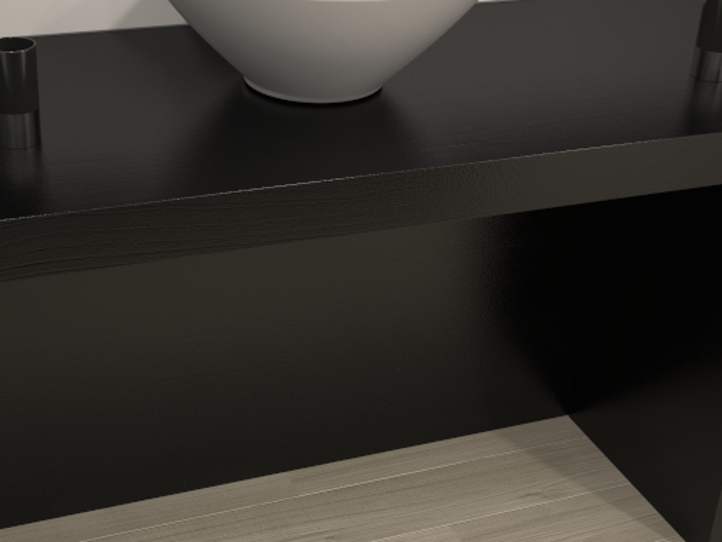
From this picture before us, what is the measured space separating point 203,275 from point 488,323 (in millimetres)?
607

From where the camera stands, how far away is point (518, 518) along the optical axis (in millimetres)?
2371

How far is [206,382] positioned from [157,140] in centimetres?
69

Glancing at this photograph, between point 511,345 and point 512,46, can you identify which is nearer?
point 512,46

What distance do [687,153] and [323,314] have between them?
76 cm

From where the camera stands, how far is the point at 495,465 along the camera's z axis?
251cm

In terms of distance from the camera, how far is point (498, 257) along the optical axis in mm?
2402

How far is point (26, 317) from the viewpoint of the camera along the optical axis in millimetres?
2069

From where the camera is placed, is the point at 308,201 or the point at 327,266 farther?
the point at 327,266

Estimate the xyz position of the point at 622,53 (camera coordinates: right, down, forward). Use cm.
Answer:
(44, -36, 212)

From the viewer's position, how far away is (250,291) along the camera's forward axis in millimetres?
2220

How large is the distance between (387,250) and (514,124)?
0.54m

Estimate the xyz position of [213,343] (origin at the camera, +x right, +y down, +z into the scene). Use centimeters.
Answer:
(-26, 13, 224)

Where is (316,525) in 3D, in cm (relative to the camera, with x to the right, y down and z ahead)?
(-8, 46, 231)

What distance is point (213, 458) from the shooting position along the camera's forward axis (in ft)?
7.74

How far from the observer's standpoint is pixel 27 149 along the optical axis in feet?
5.40

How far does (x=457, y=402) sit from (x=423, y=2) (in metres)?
1.10

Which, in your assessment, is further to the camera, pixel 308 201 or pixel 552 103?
pixel 552 103

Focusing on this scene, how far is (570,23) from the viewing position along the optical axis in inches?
88.8

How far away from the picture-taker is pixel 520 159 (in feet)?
5.62

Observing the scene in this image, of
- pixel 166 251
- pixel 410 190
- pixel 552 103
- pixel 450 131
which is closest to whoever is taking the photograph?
pixel 166 251

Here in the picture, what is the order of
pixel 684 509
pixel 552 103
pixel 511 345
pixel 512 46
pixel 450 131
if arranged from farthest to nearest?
pixel 511 345 → pixel 684 509 → pixel 512 46 → pixel 552 103 → pixel 450 131

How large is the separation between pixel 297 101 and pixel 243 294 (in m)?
0.48
